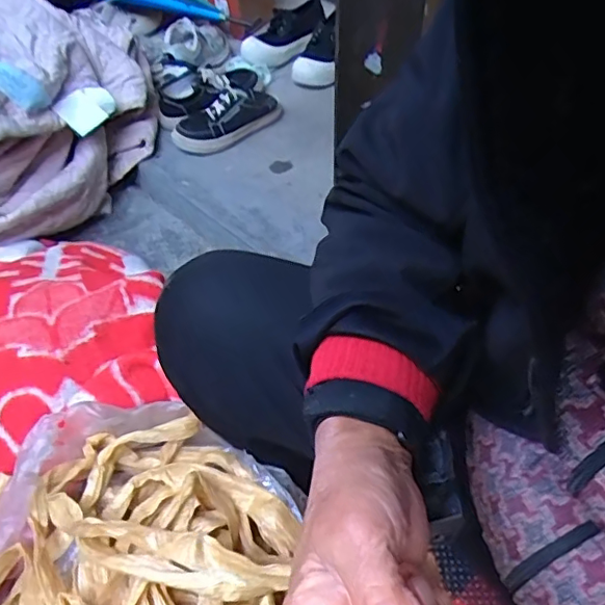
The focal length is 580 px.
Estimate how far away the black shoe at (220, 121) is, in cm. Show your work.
Opposite edges: (177, 146), (270, 94)
Actual size across the view ≈ 23.0 cm
Size in the image = √((270 - 177)² + (146 - 94)²) = 107 px
Distance = focal length · actual size / size in the image = 580 · 23.0 / 107 = 124.7 cm
